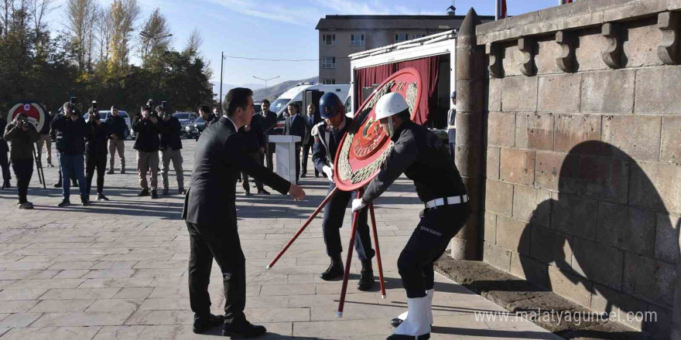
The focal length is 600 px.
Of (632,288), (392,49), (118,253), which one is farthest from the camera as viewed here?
(392,49)

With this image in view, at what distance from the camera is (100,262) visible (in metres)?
6.89

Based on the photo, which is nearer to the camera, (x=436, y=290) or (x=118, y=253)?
(x=436, y=290)

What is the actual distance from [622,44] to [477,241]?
2715 millimetres

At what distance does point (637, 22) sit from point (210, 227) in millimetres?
3395

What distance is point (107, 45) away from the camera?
6544 centimetres

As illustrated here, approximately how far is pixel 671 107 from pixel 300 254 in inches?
173

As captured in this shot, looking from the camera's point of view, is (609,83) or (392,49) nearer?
(609,83)

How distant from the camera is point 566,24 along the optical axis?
15.8 feet

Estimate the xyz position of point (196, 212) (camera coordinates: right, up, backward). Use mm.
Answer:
(-1061, -317, -4438)

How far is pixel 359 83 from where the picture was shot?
20.2 metres

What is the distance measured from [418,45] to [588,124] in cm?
1205

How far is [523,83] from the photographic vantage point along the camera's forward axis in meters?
5.54

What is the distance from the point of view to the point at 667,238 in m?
4.00

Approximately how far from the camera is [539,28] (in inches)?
203

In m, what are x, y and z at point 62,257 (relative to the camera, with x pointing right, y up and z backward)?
(-3.30, -1.04, -7.13)

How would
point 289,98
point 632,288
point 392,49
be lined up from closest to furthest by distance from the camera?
1. point 632,288
2. point 392,49
3. point 289,98

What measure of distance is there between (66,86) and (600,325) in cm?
4655

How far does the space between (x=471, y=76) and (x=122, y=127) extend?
11801mm

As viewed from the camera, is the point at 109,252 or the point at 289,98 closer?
the point at 109,252

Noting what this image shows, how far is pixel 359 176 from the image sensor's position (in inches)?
198

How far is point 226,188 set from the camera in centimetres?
448

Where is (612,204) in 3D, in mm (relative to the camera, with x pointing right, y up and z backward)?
(2027, -257, -4473)
